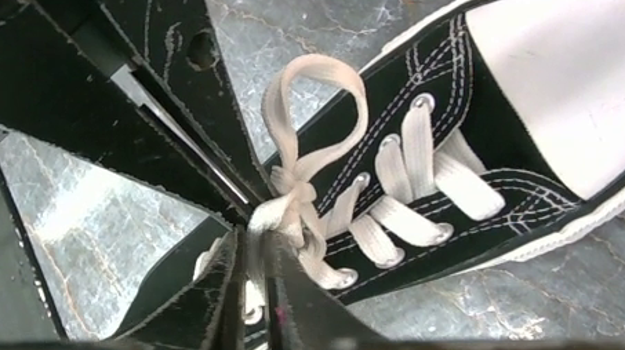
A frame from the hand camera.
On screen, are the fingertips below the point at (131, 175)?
Yes.
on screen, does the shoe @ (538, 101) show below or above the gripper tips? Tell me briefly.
In the picture, the shoe @ (538, 101) is above the gripper tips.
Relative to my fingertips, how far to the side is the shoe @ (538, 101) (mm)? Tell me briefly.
Measured left/right from the fingertips, the shoe @ (538, 101) sits 82 millimetres right.
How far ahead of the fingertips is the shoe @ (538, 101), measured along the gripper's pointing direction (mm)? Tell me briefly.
Measured along the approach axis, the fingertips are short of the shoe @ (538, 101) by 35 millimetres.
